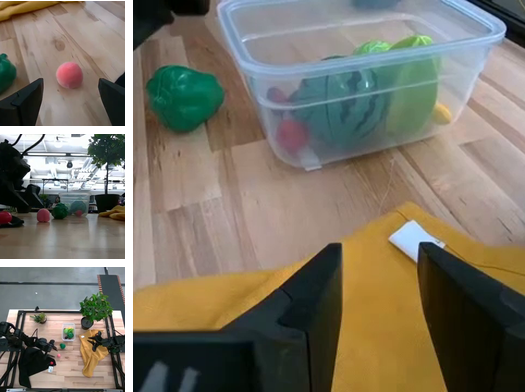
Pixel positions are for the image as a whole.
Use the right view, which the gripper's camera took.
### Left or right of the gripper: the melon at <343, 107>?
left

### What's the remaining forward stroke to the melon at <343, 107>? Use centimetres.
13.1

